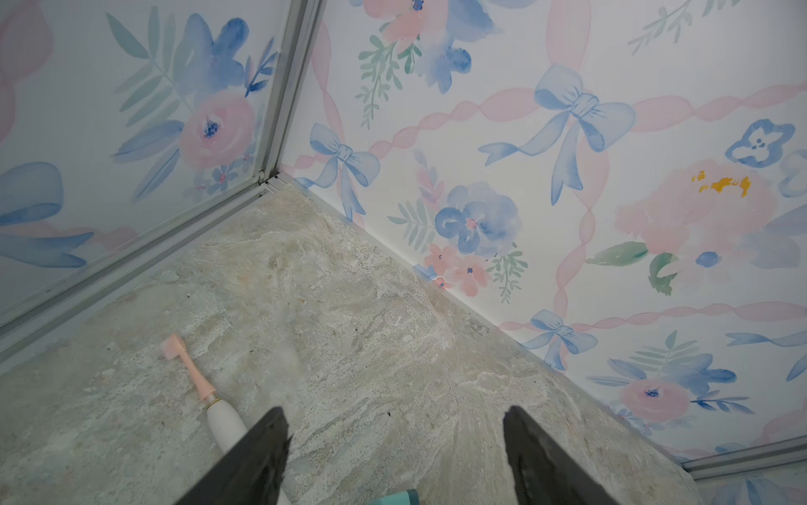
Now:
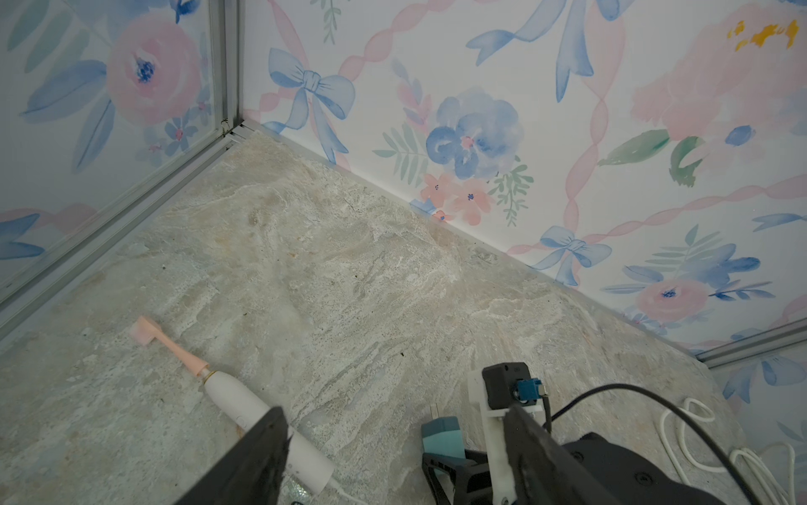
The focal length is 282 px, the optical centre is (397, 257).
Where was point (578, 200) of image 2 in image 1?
[567, 289]
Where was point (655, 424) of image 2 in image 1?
out of view
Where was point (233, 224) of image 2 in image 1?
[255, 265]
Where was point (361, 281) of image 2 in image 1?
[360, 335]
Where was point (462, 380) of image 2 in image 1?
[444, 451]
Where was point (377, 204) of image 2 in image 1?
[384, 264]
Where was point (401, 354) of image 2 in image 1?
[388, 413]
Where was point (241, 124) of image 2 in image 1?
[276, 176]
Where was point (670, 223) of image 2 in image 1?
[651, 325]
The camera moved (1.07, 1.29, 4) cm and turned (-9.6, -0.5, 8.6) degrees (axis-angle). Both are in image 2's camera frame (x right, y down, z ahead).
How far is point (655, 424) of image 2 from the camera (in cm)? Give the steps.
Match in image 1: out of view, so can't triangulate
Depth by eye ≈ 48.6 cm
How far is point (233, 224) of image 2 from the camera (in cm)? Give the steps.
Match in image 1: (255, 265)
Lens distortion: small
Without the rotation = (255, 265) rotated by (9.6, 0.5, -8.6) degrees = (257, 239)
Shift in x = 257 - 233 = 24 px
Pixels from centre = 257 - 397 = -140 px
Depth = (focal length × move right - pixels from centre × move ahead) / shift = (282 × 1.07 - (-140) × 4) / 24 = (301.74 - (-560)) / 24 = 861.74 / 24 = 35.9 cm
